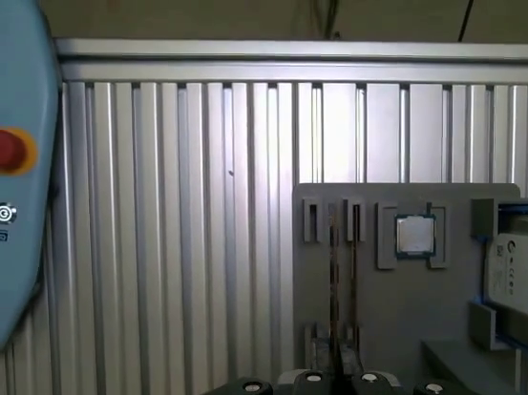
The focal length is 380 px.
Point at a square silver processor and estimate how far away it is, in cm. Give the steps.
Position in the image: (414, 228)
Edge pixels: (415, 216), (415, 256)
Size in pixels = 256 − 216 = 40 px
True size ≈ 3.5 cm
Depth = focal length × true size ÷ size in pixels = 380 × 3.5 ÷ 40 = 33.2 cm
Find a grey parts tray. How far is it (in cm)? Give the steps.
Position in the image: (412, 300)
Edge pixels: (406, 184), (406, 384)
Size in pixels = 384 − 184 = 200 px
True size ≈ 18.1 cm
Depth = focal length × true size ÷ size in pixels = 380 × 18.1 ÷ 200 = 34.4 cm
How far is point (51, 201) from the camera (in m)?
0.328
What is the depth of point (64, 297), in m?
0.333
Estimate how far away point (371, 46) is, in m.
0.330
